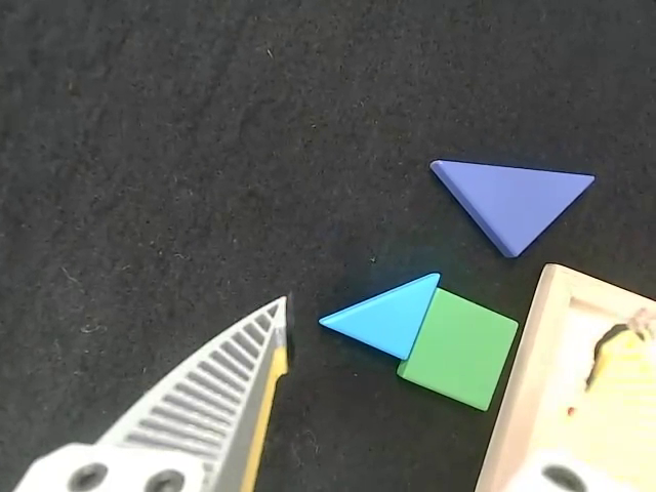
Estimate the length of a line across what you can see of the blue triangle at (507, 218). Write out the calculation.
Physical size ~ 3.2 cm
Edge pixels: (504, 253), (512, 168)
Size in the image = sqrt((512 - 504)**2 + (253 - 168)**2) = 85 px
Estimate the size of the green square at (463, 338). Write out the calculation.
Physical size ~ 3.4 cm
Edge pixels: (441, 392), (477, 304)
Size in the image = sqrt((477 - 441)**2 + (392 - 304)**2) = 95 px
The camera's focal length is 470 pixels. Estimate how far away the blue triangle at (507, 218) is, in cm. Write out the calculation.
Depth = focal length * physical size / size in the image = 470 * 3.2 / 85 = 17.7 cm
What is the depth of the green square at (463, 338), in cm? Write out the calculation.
Depth = focal length * physical size / size in the image = 470 * 3.4 / 95 = 16.8 cm
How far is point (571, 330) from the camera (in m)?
0.18
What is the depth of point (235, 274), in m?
0.17
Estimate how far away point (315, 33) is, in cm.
17.3
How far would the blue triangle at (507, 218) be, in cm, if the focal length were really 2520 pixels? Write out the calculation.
Depth = focal length * physical size / size in the image = 2520 * 3.2 / 85 = 94.9 cm
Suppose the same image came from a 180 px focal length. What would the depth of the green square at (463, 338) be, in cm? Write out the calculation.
Depth = focal length * physical size / size in the image = 180 * 3.4 / 95 = 6.4 cm
